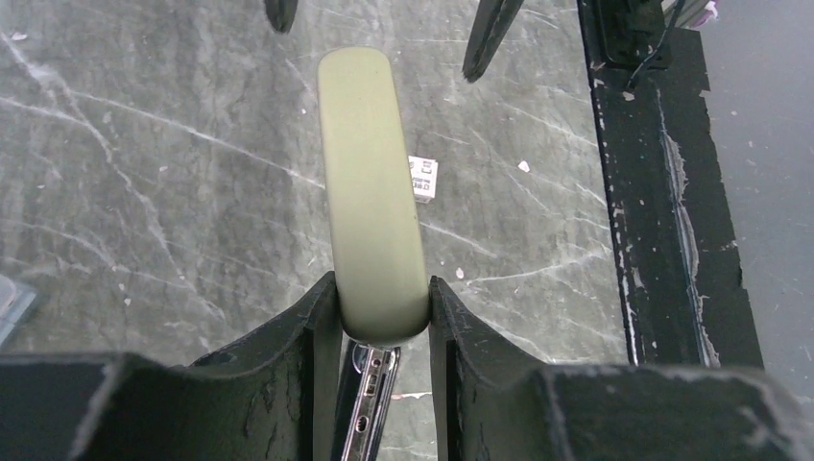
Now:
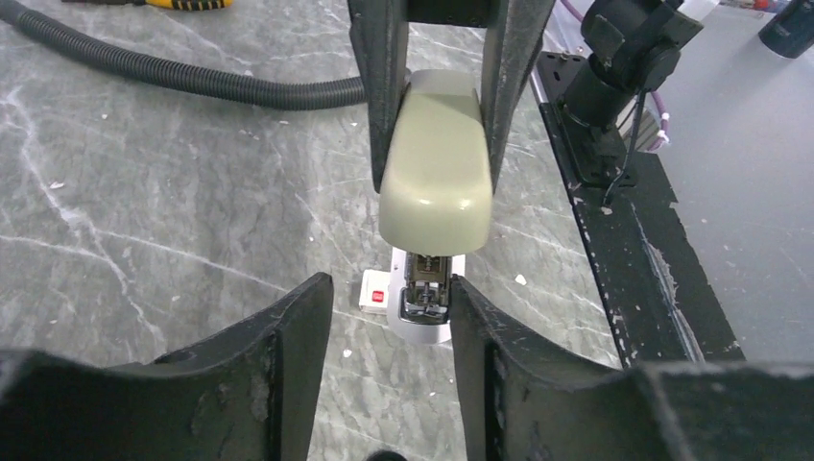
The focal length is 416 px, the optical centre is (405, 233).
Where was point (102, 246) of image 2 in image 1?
[79, 109]
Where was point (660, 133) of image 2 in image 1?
[710, 5]
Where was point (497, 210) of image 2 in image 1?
[508, 89]
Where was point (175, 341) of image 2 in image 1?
[166, 211]
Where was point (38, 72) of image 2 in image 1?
out of view
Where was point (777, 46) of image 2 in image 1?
out of view
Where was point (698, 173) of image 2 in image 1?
[741, 57]
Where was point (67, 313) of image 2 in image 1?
[54, 179]
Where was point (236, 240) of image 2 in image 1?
[223, 109]
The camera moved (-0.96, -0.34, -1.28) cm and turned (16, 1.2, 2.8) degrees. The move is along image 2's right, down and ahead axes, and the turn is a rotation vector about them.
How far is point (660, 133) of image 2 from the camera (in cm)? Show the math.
In image 1: (710, 5)
Lens distortion: small
With the camera's turn undone = (710, 5) rotated by (-16, -1.2, -2.8) degrees = (659, 129)
Disparity in y = 129 − 133 = -4 px, too small to triangulate
Estimated depth ≈ 48.2 cm
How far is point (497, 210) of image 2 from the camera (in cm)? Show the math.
In image 1: (508, 89)
Lens distortion: small
With the camera's turn undone = (508, 89) rotated by (-16, -1.2, -2.8) degrees = (489, 207)
Disparity in x = 489 − 497 = -8 px, too small to triangulate
Estimated depth ≈ 39.3 cm
